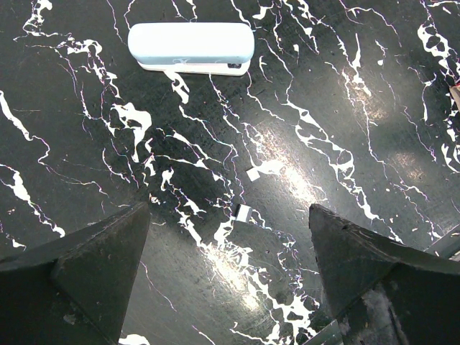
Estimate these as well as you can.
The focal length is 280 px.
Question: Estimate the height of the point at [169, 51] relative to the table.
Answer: 4.2 cm

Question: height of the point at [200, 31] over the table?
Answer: 4.8 cm

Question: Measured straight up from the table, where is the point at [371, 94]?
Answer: 0.0 cm

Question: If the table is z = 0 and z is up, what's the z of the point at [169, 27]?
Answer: 4.3 cm

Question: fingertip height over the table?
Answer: 13.0 cm

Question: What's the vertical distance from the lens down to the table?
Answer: 27.8 cm

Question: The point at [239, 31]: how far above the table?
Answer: 5.2 cm

